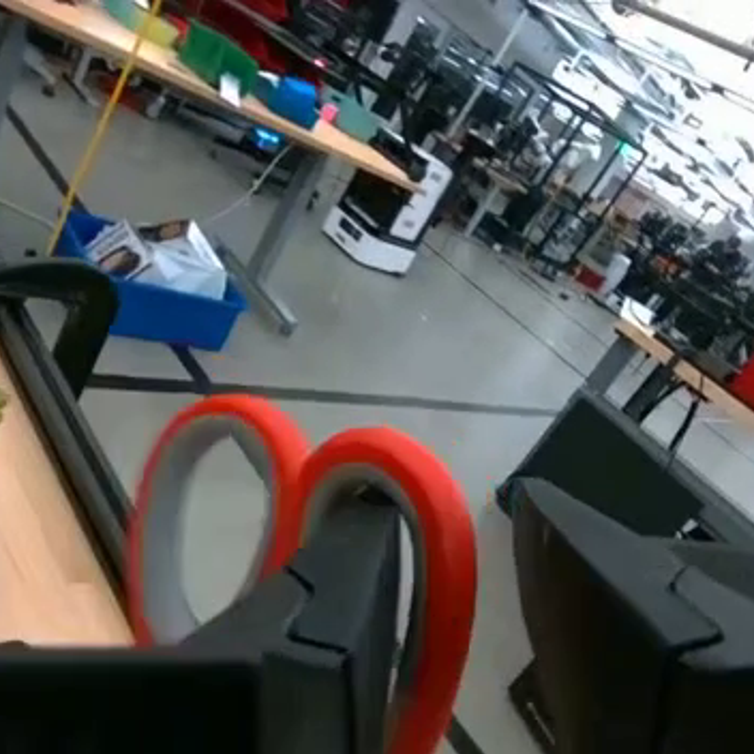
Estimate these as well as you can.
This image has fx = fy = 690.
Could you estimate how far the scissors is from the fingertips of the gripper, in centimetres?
1.5 cm.
